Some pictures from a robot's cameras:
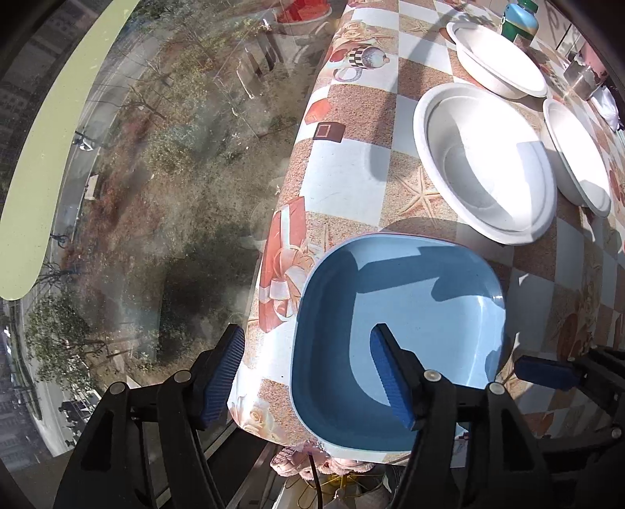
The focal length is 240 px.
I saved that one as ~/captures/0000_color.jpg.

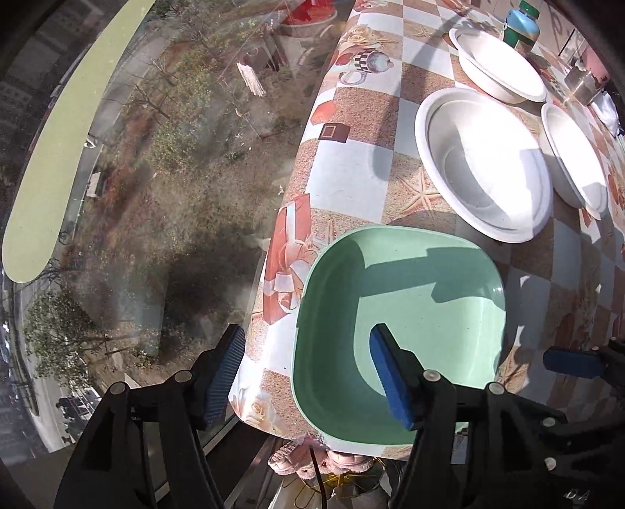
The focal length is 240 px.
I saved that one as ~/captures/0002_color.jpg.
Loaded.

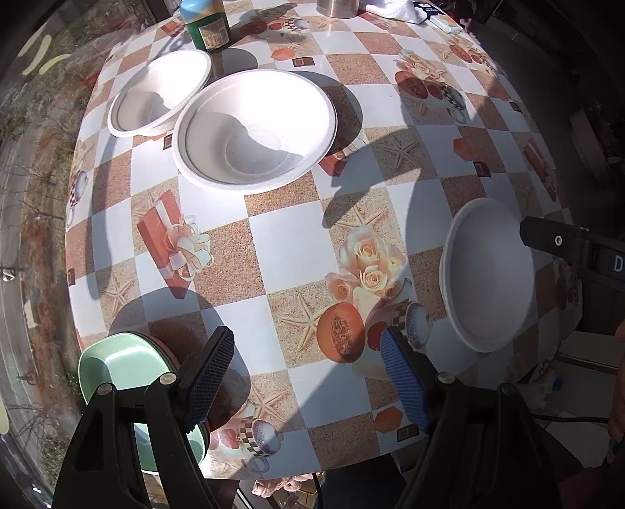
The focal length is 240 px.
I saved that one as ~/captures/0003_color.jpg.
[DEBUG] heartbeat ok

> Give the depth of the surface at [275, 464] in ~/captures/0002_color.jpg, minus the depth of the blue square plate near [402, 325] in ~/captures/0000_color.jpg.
26.8 cm
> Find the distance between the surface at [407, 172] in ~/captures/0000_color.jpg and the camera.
about 14.9 cm
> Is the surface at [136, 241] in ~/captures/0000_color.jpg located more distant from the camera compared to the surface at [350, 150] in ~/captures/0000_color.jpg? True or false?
true
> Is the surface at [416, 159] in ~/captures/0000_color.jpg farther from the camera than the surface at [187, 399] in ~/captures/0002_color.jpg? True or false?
true
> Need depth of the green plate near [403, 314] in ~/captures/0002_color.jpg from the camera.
about 15.0 cm
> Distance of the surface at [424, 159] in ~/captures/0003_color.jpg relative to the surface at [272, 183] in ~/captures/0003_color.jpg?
about 16.0 cm
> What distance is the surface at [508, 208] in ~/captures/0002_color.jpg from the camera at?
about 12.4 cm
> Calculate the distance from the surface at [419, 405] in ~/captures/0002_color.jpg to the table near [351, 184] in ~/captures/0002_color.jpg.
about 15.0 cm
